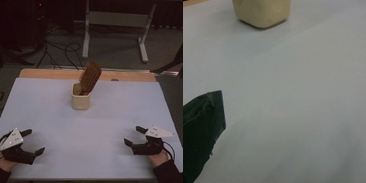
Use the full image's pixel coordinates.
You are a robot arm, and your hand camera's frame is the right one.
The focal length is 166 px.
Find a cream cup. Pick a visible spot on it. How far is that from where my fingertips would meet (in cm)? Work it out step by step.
Where the fingertips would meet: at (305, 101), depth ≈ 11.2 cm
Cream cup: at (262, 12), depth ≈ 26.0 cm
Forward = object depth − fingertip depth = 26.0 − 11.2 = 14.8 cm
Right of the fingertips ≈ -5.4 cm
Down from the fingertips ≈ -13.1 cm
Total distance = √(forward² + right² + down²) = √(14.8² + (-5.4)² + (-13.1)²) = 20.5 cm
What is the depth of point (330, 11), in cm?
35.2
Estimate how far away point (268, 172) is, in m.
0.13
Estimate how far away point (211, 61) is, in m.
0.22
